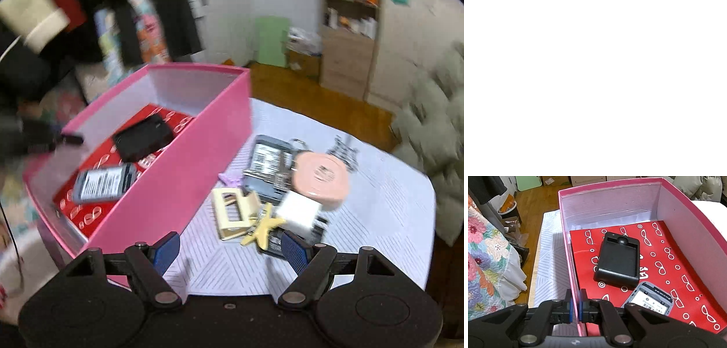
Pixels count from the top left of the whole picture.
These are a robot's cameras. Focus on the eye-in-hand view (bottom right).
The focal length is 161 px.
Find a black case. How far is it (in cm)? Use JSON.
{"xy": [618, 262], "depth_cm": 22.0}
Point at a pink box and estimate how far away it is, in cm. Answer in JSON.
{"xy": [701, 213], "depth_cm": 16.9}
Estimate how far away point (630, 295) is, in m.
0.195
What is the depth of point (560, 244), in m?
0.272
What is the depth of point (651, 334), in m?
0.057
